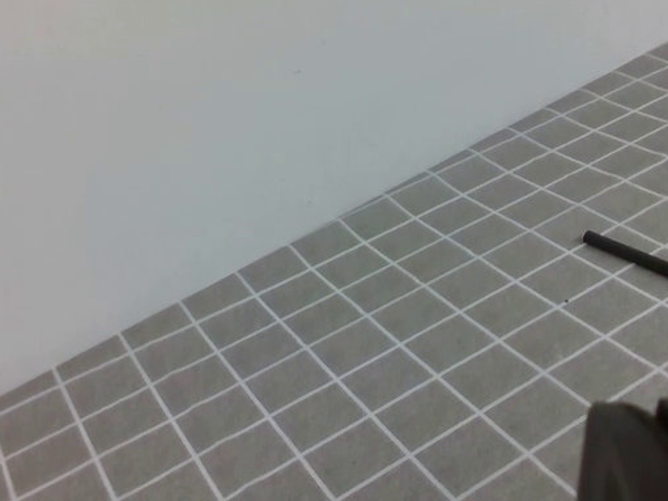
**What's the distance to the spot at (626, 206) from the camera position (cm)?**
54.7 cm

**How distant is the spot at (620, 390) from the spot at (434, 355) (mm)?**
103 mm

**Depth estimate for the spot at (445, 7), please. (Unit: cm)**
56.4 cm

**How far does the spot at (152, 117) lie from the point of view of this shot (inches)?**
18.9 in

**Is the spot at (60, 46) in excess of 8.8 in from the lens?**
Yes

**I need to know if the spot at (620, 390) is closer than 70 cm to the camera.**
Yes

